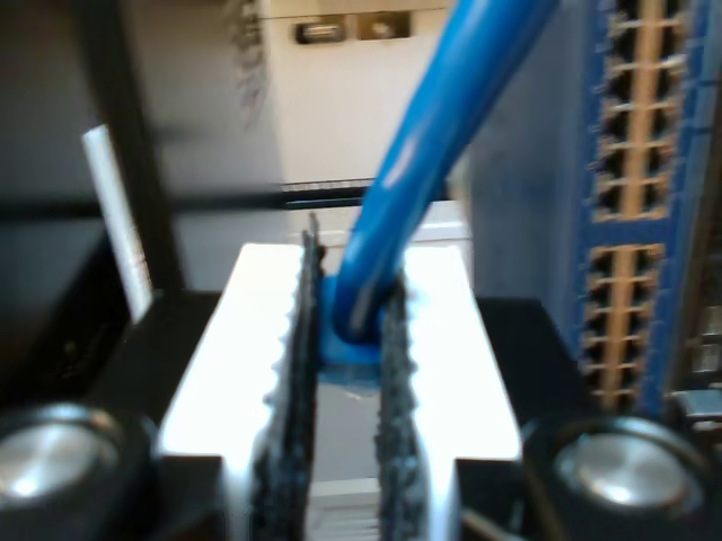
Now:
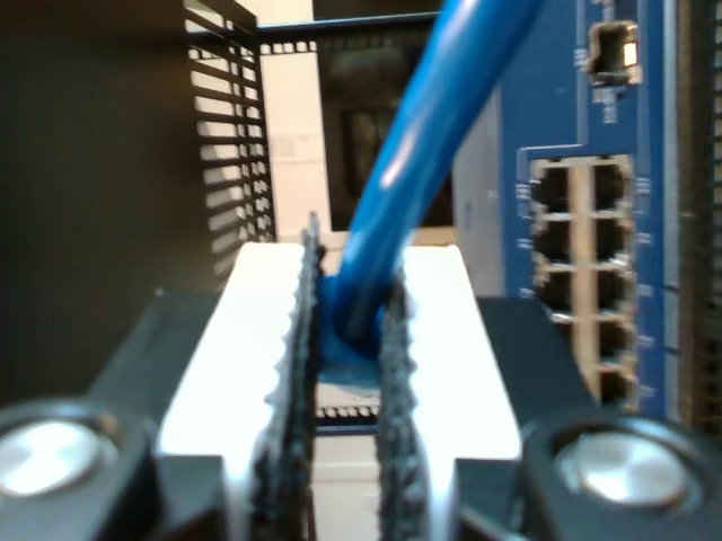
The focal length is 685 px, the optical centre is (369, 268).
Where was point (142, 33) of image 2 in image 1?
out of view
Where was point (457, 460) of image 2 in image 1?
on the gripper
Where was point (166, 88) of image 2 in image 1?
out of view
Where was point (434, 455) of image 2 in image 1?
on the gripper
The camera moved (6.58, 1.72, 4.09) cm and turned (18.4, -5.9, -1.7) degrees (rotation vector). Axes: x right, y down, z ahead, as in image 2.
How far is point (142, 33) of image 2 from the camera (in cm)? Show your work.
Match in image 1: out of view, so can't triangulate
Depth by eye ~ 34.4 cm
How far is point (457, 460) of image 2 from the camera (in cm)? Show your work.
Match in image 1: it moves with the camera, so can't triangulate
Depth by eye ~ 6.3 cm
